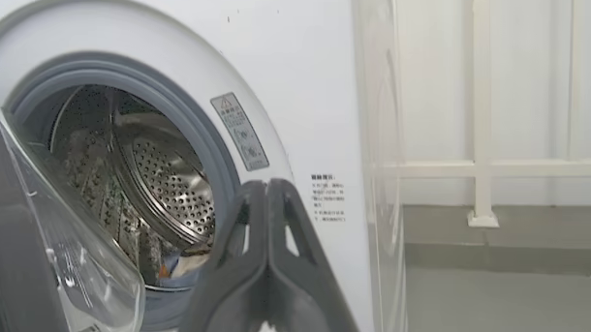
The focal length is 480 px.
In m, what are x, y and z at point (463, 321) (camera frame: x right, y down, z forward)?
(0.328, 0.305, 1.007)

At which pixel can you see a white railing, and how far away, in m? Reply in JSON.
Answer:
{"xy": [480, 11], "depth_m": 1.061}

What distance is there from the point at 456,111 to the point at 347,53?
0.868 m

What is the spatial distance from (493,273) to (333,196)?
0.850 metres

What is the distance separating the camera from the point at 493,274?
1.153 m

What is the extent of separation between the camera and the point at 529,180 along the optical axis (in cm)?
127.0

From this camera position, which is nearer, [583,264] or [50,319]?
[50,319]

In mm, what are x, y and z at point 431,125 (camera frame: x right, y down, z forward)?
(335, -103, 1216)

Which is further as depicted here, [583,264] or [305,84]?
[583,264]

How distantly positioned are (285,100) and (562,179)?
3.517 ft

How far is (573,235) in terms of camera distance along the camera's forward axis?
1151 mm

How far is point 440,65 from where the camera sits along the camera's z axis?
1167 mm

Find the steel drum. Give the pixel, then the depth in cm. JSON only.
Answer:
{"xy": [155, 185], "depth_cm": 82.8}

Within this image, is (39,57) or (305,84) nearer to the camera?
(305,84)

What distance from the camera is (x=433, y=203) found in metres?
1.310

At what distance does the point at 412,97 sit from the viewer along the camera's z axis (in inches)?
47.43

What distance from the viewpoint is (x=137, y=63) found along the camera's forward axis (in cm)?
46.4

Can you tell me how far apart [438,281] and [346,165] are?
0.806m

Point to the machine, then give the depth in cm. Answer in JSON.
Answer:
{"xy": [233, 20], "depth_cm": 40.8}

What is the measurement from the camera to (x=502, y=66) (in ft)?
3.774
